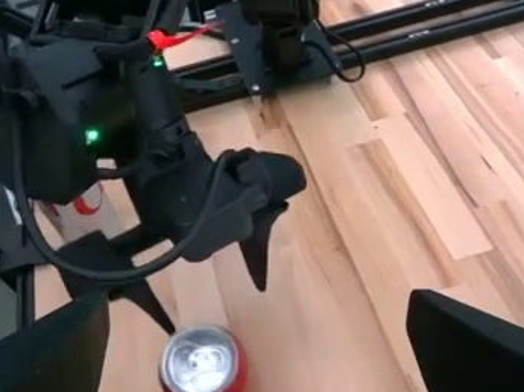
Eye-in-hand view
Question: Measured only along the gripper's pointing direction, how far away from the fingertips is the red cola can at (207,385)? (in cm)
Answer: 17.2 cm or so.

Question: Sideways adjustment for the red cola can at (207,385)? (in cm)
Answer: Maybe 1.7 cm to the left.

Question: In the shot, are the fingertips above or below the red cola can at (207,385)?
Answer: In the shot, the fingertips are above the red cola can at (207,385).

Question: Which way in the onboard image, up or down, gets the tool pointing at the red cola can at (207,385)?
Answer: I'd say down.

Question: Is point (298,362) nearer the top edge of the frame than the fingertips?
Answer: No.

